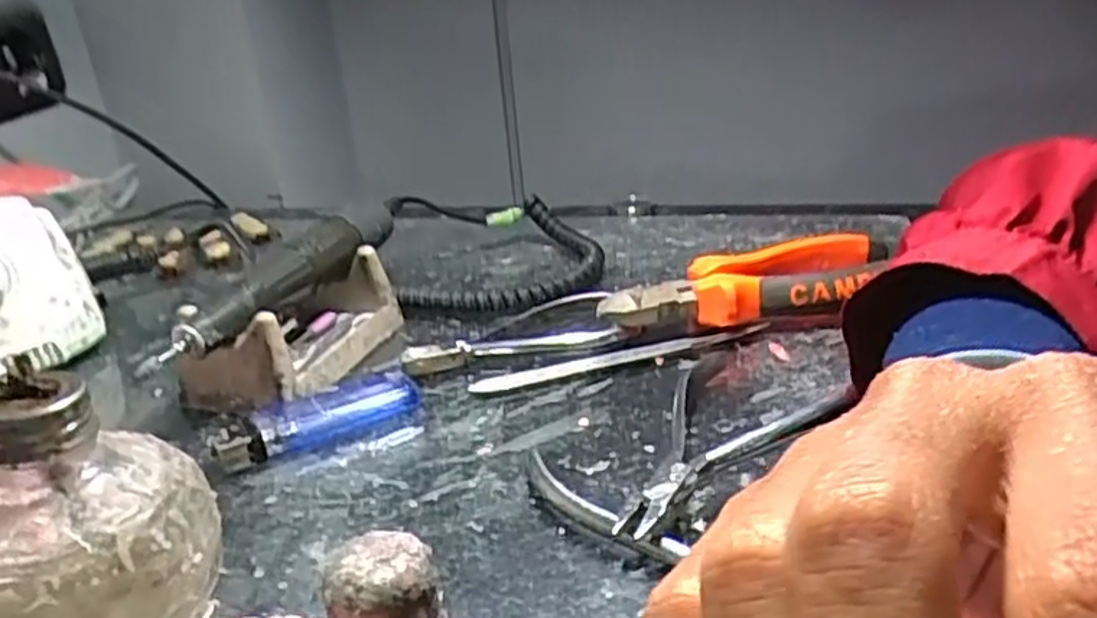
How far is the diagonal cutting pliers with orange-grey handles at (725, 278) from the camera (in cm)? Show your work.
Endpoints: (597, 306), (887, 265)
True size ≈ 14.3 cm
Apparent size = √((887 − 597)² + (306 − 265)²) = 293 px
Focal length ≈ 860 px
Depth = focal length × true size ÷ apparent size = 860 × 14.3 ÷ 293 = 42.0 cm
